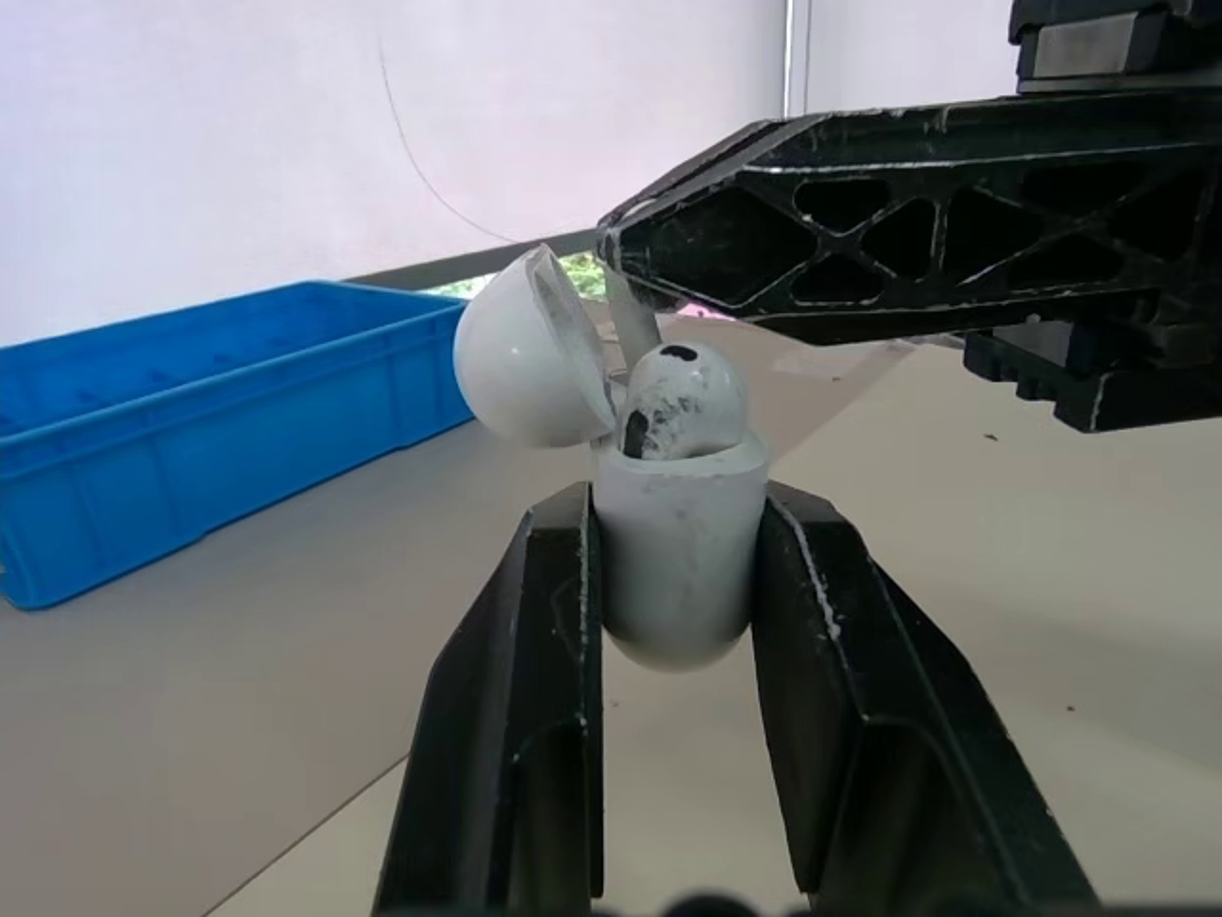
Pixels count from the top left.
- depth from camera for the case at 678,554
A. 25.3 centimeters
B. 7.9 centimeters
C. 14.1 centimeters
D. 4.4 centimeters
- B
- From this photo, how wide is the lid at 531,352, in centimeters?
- 1.6 centimeters.
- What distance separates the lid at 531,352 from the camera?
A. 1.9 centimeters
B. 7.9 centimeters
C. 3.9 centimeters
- B
